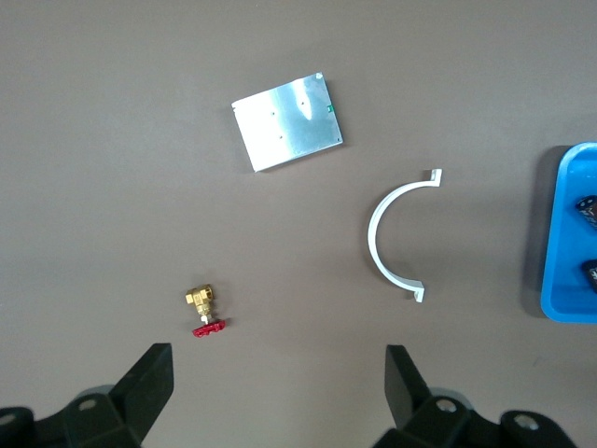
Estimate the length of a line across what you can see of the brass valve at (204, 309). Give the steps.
Physical size ≈ 5.7 cm
Opposite edges: (197, 289), (209, 322)
Size in pixels = √((209 - 197)² + (322 - 289)²) = 35 px
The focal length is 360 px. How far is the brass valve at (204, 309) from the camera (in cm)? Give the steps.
Depth = focal length · physical size / size in pixels = 360 · 5.7 / 35 = 58.6 cm
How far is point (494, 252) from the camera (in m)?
0.55
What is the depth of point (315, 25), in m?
0.51
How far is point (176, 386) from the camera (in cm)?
61.2
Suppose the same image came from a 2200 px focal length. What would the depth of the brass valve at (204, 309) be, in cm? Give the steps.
Depth = focal length · physical size / size in pixels = 2200 · 5.7 / 35 = 358.3 cm
